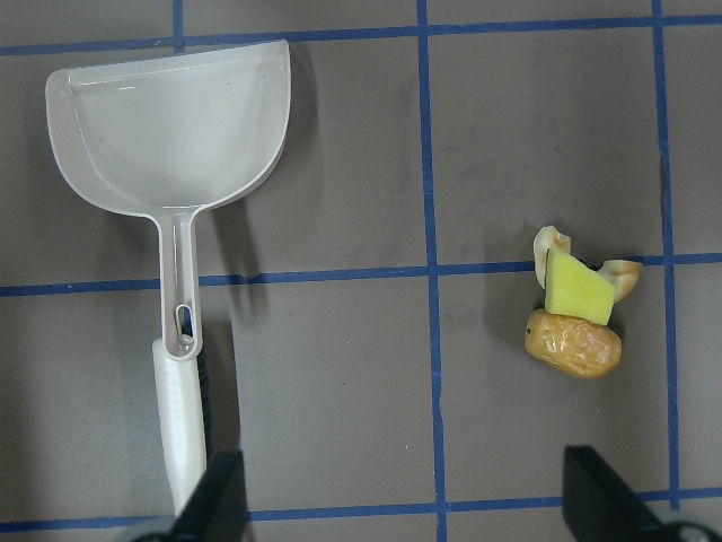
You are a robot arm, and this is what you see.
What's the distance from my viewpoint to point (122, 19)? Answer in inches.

20.3

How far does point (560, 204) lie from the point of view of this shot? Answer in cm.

52.3

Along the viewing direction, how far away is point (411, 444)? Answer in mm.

526

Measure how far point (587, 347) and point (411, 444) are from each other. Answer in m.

0.194

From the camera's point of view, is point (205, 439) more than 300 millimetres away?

Yes.

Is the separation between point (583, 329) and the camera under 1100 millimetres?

Yes.

